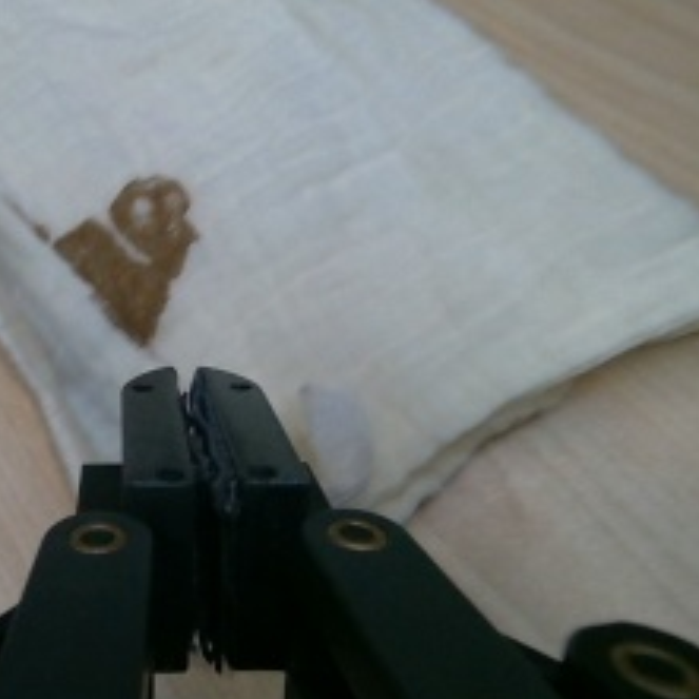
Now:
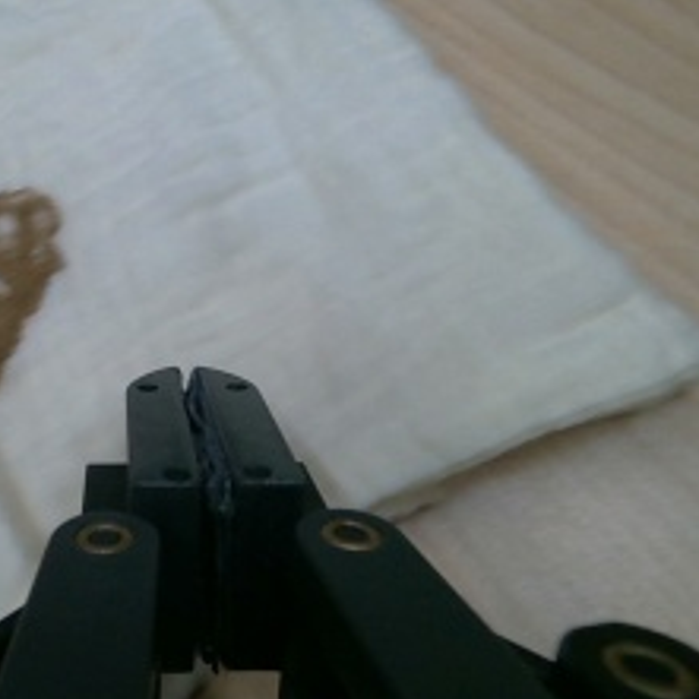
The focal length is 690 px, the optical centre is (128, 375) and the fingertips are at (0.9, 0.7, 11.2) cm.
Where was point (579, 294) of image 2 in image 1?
[660, 231]
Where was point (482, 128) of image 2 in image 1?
[557, 105]
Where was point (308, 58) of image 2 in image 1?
[396, 60]
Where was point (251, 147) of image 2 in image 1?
[352, 132]
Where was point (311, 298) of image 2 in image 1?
[422, 251]
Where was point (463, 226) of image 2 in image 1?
[549, 185]
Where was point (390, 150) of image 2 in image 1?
[477, 129]
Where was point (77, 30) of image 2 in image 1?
[182, 47]
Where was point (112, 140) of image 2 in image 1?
[226, 134]
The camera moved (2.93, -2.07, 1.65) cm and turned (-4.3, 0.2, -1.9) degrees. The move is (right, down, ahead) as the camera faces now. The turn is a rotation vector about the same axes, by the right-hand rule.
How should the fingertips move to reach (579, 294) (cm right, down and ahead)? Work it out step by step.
In image 1: (660, 231)
Lens distortion: small
Corrected for the turn = (660, 231) rotated by (4.3, -0.2, 1.9) degrees = (671, 195)
Shift in y = 195 - 294 = -99 px
Pixels from centre = 195 - 375 = -180 px
Depth = (focal length * move down - pixels from centre * move ahead) / shift = (690 * (-2.07) - (-180) * 1.65) / (-99) = (-1428.3 - (-297)) / (-99) = -1131.3 / (-99) = 11.4 cm
Right of the camera = (x - centre x) * depth / focal length = (579 - 128) * 11.4 / 690 = 7.5 cm
Down from the camera = (y - centre y) * depth / focal length = (294 - 375) * 11.4 / 690 = -1.3 cm
Offset = (right, down, depth) - fingertips = (7.5, -1.3, 11.4) - (0.9, 0.7, 11.2) = (6.6, -2.0, 0.2) cm
Between the fingers? no
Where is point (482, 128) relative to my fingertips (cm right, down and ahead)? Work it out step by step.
In image 1: (557, 105)
Lens distortion: small
Corrected for the turn = (557, 105) rotated by (4.3, -0.2, 1.9) degrees = (577, 59)
Shift in x = 577 - 482 = 95 px
Pixels from centre = 577 - 128 = 449 px
Depth = (focal length * move right - pixels from centre * move ahead) / shift = (690 * 2.93 - 449 * 1.65) / 95 = (2021.7 - 740.85) / 95 = 1280.85 / 95 = 13.5 cm
Right of the camera = (x - centre x) * depth / focal length = (482 - 128) * 13.5 / 690 = 6.9 cm
Down from the camera = (y - centre y) * depth / focal length = (128 - 375) * 13.5 / 690 = -4.8 cm
Offset = (right, down, depth) - fingertips = (6.9, -4.8, 13.5) - (0.9, 0.7, 11.2) = (6.0, -5.5, 2.3) cm
Between the fingers? no
